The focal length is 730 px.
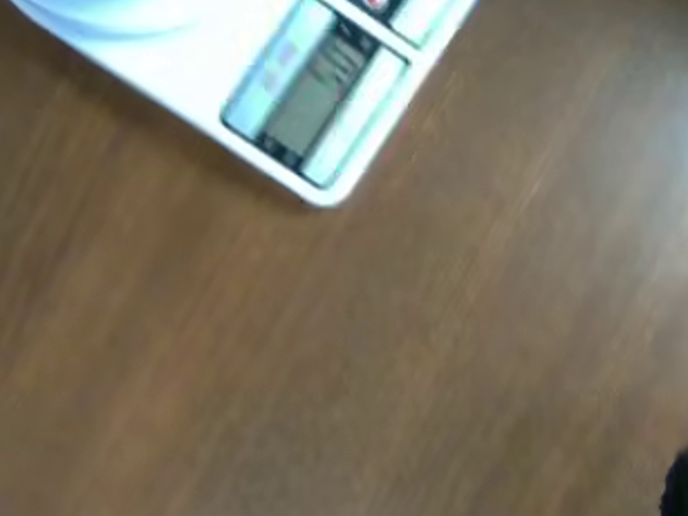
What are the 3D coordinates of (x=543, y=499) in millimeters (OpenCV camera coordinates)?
(87, 104, 322)

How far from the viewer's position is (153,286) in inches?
12.59

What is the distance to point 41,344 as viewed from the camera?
31.8cm

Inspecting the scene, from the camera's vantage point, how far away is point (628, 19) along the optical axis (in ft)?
1.075

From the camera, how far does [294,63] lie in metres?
0.303

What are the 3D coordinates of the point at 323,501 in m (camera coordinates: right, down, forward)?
(-0.009, 0.105, 0.320)

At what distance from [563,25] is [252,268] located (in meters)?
0.179

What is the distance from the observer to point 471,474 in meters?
0.322

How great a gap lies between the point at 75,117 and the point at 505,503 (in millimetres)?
254

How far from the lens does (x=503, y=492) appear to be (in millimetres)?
322

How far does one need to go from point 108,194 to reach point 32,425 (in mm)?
105

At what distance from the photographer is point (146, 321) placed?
0.319 m

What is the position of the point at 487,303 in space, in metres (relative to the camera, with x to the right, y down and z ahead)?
(0.063, 0.020, 0.323)

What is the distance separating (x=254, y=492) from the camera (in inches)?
12.56

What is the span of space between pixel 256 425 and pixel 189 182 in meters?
0.110

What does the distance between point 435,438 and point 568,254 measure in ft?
0.327

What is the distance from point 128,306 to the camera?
319 mm

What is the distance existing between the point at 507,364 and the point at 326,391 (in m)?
0.080
